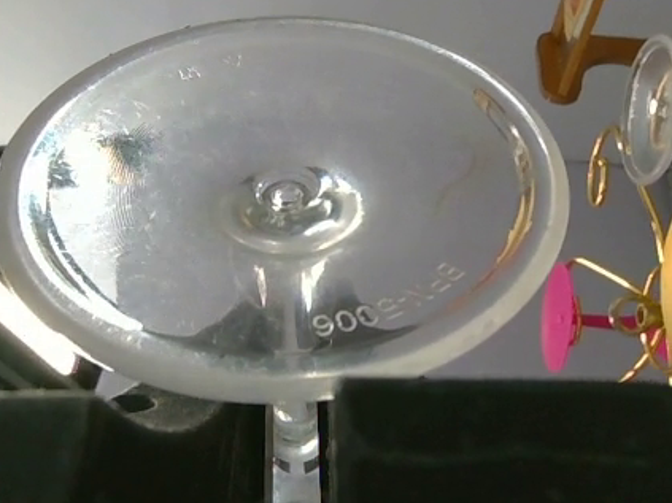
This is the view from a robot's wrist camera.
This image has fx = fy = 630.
Q: I'd like the distance from the camera to the spot at <363, 2>.
1) 186 cm
2) 78 cm
3) 121 cm
A: 2
Q: Between the spot at <169, 375> and the spot at <636, 94>, what's the distance?
1) 8 cm
2) 30 cm
3) 16 cm
A: 2
Q: What's the camera depth reading for the spot at <169, 375>?
1) 9 cm
2) 6 cm
A: 1
Q: Camera-to-spot at <572, 178> range?
1) 68 cm
2) 107 cm
3) 44 cm
4) 167 cm
A: 2
Q: Roughly how far is the spot at <572, 216> from the spot at <585, 165> in the actual scene?
1) 2 cm
2) 5 cm
3) 11 cm
4) 23 cm
A: 3
Q: Range to the spot at <636, 94>?
1) 11 cm
2) 31 cm
3) 18 cm
4) 52 cm
A: 2
